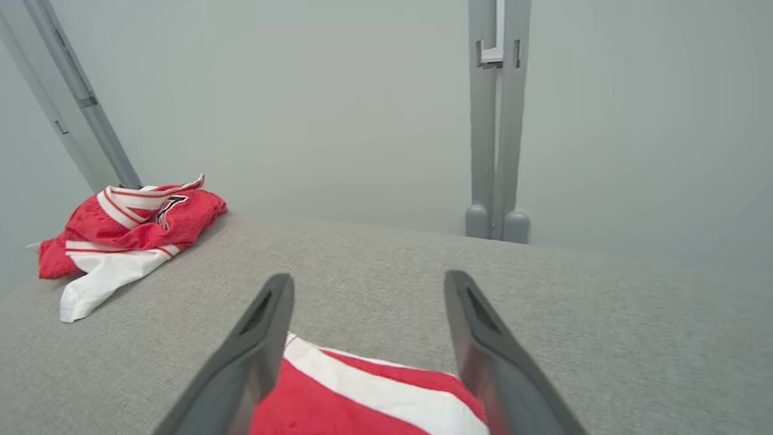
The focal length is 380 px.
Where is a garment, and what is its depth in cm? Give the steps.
Position in the image: (133, 227)
Edges: (55, 278), (203, 178)
Size in pixels = √((203 − 55)² + (278 − 178)²) = 179 px
Real size ≈ 22.1 cm
Depth = focal length × real size ÷ size in pixels = 380 × 22.1 ÷ 179 = 46.9 cm
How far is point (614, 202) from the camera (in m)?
0.569
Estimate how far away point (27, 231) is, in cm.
94.3
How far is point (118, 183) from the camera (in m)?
1.132
